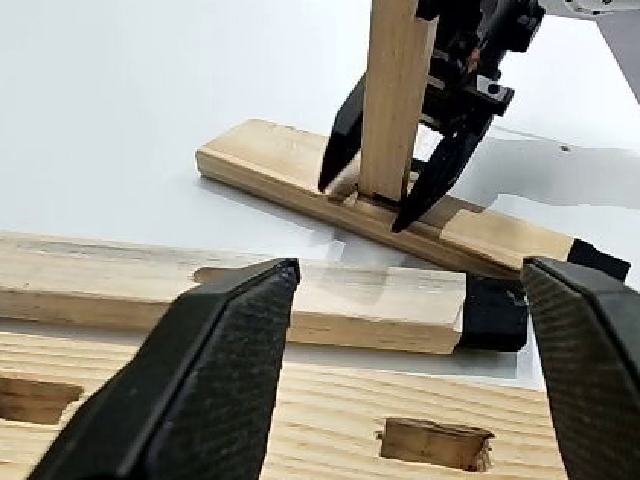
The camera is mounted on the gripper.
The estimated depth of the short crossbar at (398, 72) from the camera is 19.8 centimeters.
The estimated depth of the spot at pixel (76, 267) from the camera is 21.6 centimeters.
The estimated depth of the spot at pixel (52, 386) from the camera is 17.1 centimeters.
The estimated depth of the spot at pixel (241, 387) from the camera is 7.4 centimeters.
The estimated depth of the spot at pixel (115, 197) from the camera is 28.4 centimeters.
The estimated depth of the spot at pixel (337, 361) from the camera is 19.9 centimeters.
